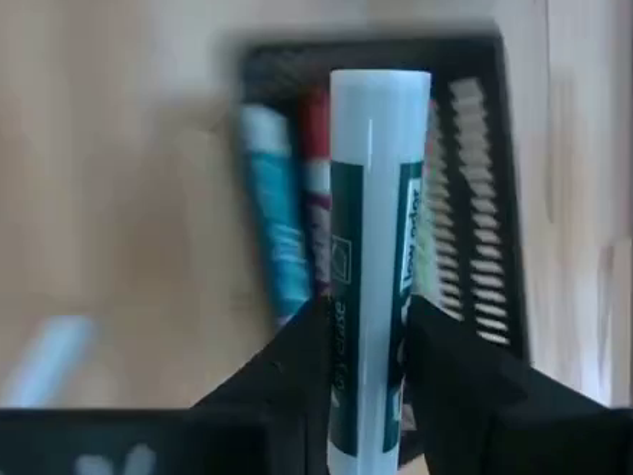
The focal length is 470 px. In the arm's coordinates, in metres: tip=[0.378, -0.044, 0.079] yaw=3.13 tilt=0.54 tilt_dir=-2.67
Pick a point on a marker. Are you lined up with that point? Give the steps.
Marker: at (367, 258)
Where the gripper would land: (238, 252)
Offset right in the picture ≈ -0.013 m (measured in the arm's xy plane; from this camera angle, the point appears right of the landing spot)
Offset up in the picture ≈ 0.017 m
Picture right, in the arm's axes = (cos(yaw), sin(yaw)) = (cos(3.13), sin(3.13)) = (-1.000, 0.012)
Picture up, in the arm's axes = (-sin(yaw), cos(yaw)) = (-0.012, -1.000)
Move = offset right * picture right + offset up * picture up = -0.013 * (-1.000, 0.012) + 0.017 * (-0.012, -1.000) = (0.013, -0.017) m
New position = tip + move = (0.378, -0.044) + (0.013, -0.017) = (0.391, -0.061) m
Distance to move = sqrt(0.013^2 + (-0.017)^2) = 0.021 m
Lined up (within 0.02 m)? 0.021 >= 0.02, so no
